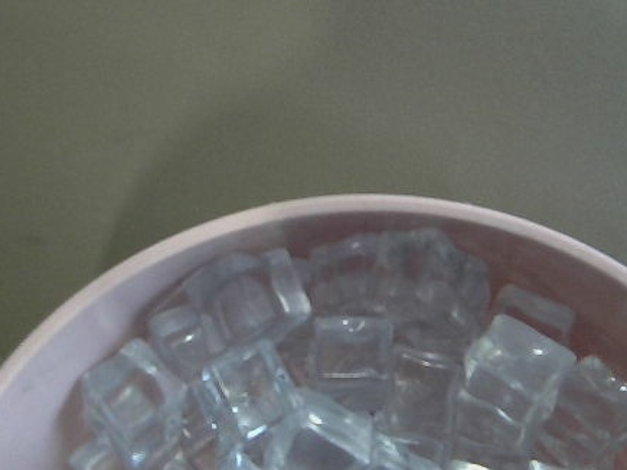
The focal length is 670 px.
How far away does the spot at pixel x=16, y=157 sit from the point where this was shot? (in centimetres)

24.4

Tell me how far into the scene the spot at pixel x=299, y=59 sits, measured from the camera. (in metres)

0.234

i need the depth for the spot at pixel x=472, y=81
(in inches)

9.1

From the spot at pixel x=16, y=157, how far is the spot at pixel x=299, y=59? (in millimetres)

107

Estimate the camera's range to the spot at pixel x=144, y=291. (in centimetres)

16.7

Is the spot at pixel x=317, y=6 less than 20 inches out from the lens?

yes

